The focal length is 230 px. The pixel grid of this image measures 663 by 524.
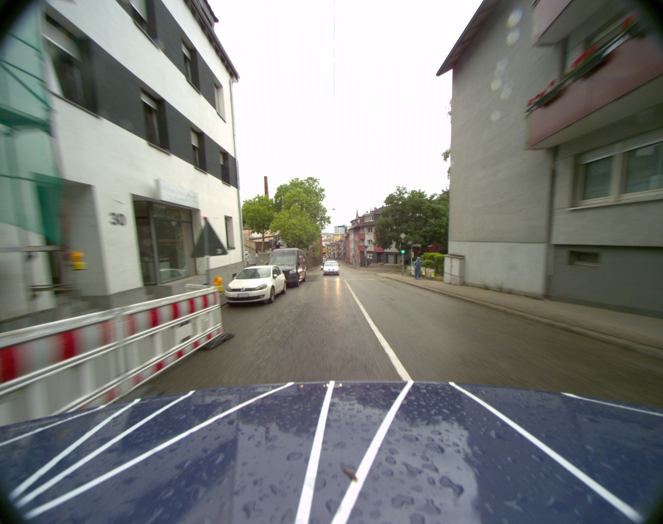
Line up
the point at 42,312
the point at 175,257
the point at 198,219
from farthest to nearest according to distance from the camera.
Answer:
the point at 175,257 → the point at 198,219 → the point at 42,312

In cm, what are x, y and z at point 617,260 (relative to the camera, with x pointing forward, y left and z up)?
(535, -654, 9)

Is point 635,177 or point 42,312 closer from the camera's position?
point 42,312

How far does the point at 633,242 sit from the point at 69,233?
12.4 m

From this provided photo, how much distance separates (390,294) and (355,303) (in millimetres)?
2739

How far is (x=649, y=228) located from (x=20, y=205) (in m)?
11.9

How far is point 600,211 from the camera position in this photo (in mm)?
5543

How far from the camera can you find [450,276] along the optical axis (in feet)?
40.5

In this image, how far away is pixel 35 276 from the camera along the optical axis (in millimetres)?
4242

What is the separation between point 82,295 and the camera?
18.0 ft

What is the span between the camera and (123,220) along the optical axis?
606cm

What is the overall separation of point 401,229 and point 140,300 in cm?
3861

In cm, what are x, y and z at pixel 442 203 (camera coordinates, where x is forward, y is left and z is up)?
(3171, -1494, 831)

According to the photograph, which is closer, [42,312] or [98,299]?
[42,312]

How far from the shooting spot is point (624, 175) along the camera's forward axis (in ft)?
17.4

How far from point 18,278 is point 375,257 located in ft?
159

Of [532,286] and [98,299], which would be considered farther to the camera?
[532,286]

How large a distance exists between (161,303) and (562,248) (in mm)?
12251

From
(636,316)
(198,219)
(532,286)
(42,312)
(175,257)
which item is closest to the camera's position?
(42,312)

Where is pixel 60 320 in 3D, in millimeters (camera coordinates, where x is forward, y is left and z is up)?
(4979, 5830, -1194)

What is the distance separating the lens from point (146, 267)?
8.65 metres

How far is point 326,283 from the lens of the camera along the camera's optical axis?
1696cm

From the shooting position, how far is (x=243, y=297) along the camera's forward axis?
324 inches
